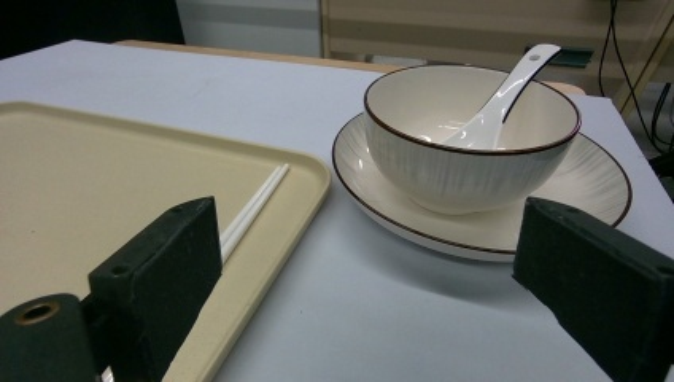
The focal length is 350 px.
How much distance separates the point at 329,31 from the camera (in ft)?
4.584

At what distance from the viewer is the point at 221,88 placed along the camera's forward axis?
403 millimetres

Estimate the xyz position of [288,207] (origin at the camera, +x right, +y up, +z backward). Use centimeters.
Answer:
(-3.1, -1.0, -22.7)

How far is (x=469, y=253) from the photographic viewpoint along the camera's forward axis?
0.543ft

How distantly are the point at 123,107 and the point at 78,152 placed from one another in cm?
9.5

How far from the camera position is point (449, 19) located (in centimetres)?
119.3

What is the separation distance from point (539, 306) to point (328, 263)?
108mm

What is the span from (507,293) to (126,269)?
0.172m

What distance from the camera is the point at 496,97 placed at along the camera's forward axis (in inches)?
8.46

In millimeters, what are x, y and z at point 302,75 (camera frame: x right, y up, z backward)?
(-41, 145, -431)

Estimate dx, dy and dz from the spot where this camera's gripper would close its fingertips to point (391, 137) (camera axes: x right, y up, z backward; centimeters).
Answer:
(1.9, 3.5, -5.7)

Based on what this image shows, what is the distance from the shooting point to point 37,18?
1.040 meters

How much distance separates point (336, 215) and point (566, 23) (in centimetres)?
123.0

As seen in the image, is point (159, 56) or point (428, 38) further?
point (428, 38)

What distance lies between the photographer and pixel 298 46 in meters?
1.402

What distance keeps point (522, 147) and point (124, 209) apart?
257mm

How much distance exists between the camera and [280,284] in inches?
7.21

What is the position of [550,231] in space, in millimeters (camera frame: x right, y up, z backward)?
(52, -10, -83)

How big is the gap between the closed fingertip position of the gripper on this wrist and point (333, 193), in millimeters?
131

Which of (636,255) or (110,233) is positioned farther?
(110,233)

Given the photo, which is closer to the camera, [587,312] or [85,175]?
[587,312]

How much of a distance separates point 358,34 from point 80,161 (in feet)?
4.152

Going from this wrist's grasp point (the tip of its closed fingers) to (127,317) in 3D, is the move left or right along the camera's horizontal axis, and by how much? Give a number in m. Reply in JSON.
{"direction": "left", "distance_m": 0.045}

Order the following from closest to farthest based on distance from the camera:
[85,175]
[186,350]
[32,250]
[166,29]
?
[186,350]
[32,250]
[85,175]
[166,29]

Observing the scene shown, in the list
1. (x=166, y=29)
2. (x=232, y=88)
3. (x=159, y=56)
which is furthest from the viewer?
(x=166, y=29)

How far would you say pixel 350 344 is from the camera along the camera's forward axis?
155 mm

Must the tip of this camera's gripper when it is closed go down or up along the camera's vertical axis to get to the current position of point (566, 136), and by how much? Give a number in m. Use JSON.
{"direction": "up", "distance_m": 0.034}
